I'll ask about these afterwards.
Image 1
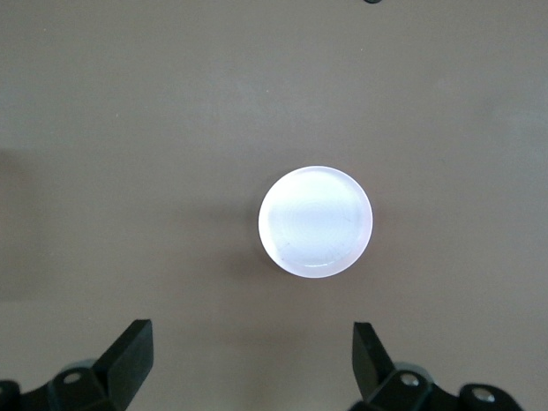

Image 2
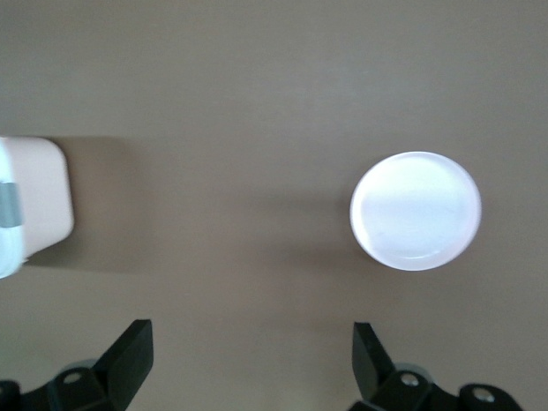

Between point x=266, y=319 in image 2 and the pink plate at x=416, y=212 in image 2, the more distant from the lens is point x=266, y=319 in image 2.
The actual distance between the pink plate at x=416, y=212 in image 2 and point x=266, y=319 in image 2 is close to 318 millimetres.
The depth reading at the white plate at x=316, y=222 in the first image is 563 millimetres.
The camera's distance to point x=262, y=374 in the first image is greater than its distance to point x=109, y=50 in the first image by 88 millimetres.
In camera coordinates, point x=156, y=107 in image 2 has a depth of 579 millimetres.
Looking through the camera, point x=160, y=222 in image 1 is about 566 millimetres away.
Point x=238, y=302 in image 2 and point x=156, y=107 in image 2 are 368 millimetres apart.
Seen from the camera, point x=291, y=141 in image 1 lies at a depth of 547 millimetres.
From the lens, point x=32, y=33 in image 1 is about 518 millimetres away.
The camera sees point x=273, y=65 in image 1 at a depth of 528 millimetres.
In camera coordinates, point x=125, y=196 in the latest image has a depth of 624 millimetres.
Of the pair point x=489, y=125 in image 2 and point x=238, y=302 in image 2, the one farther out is point x=238, y=302 in image 2.
